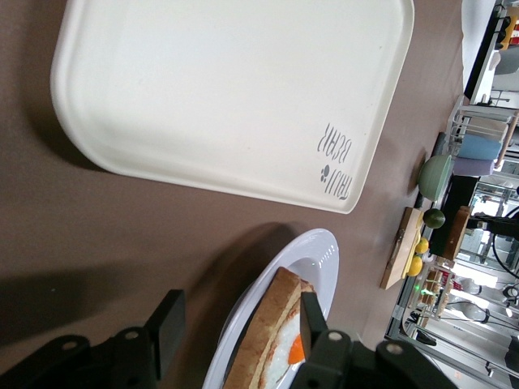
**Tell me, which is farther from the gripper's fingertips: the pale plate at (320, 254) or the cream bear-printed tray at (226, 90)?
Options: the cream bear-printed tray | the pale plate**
the pale plate

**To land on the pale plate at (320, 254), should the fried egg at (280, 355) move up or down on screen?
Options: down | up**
up

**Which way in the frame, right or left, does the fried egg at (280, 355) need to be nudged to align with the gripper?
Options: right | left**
left

